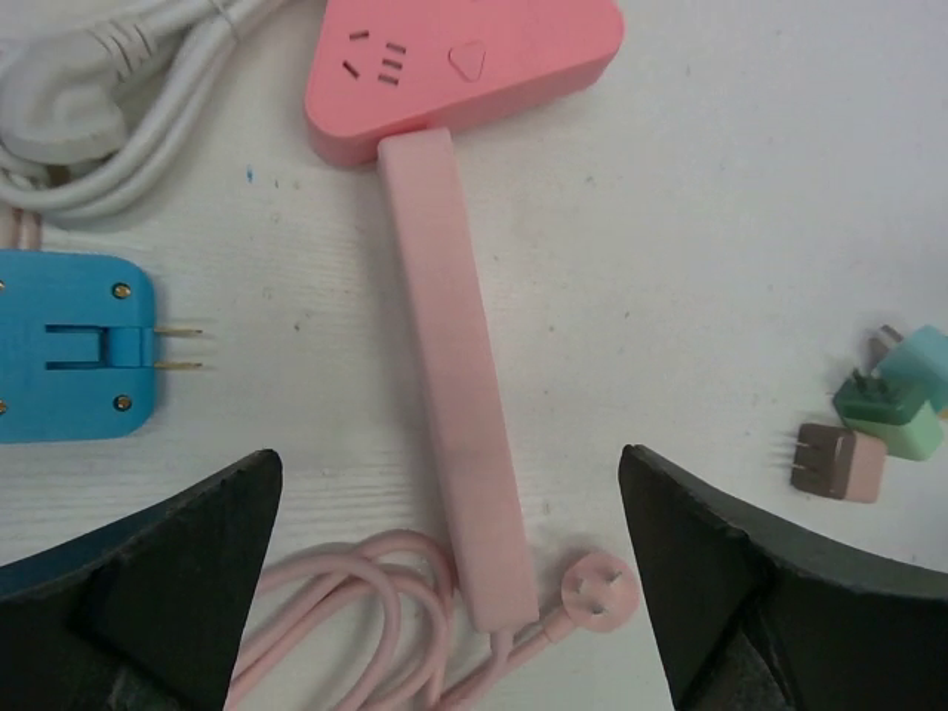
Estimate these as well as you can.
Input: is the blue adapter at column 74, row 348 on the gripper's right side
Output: nope
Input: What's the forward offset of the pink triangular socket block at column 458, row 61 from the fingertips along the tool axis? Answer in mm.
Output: roughly 149 mm
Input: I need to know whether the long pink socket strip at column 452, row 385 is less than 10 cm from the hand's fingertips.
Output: yep
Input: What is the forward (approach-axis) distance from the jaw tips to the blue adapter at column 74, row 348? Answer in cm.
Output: roughly 5.3 cm
